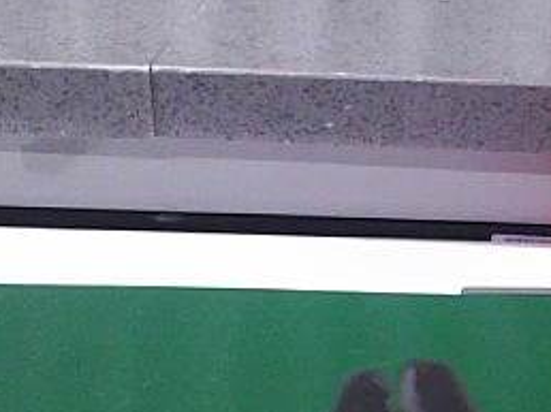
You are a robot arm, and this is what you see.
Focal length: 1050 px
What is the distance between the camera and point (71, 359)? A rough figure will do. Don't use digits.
Three hundred forty-nine millimetres
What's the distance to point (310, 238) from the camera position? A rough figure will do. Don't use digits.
Five hundred sixty-six millimetres
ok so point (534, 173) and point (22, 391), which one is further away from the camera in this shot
Point (534, 173)
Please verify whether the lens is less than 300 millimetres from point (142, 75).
No
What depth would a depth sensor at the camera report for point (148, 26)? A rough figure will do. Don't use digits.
Five hundred eighty-five millimetres
